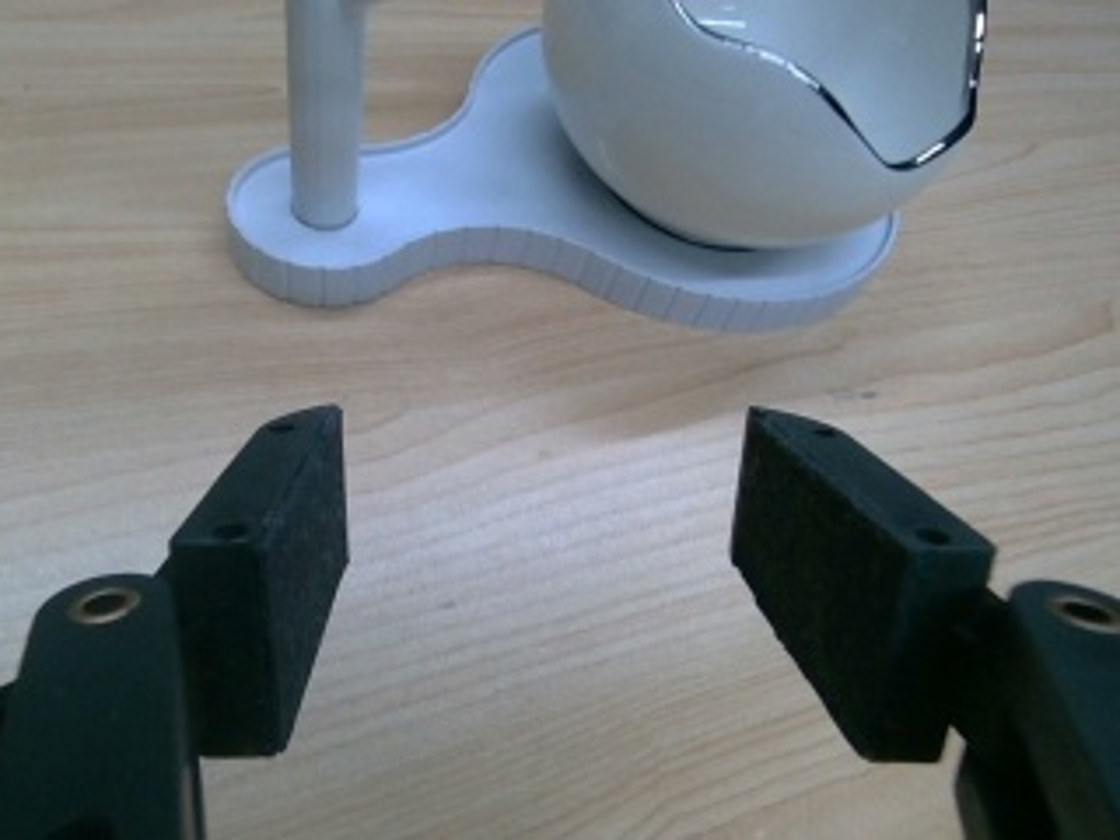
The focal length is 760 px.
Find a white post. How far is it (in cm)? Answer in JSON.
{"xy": [316, 208], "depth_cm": 22.3}
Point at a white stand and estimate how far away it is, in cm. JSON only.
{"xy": [477, 194], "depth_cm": 24.8}
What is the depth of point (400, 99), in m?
0.293
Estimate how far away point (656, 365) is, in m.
0.238
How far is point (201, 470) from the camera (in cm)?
19.2
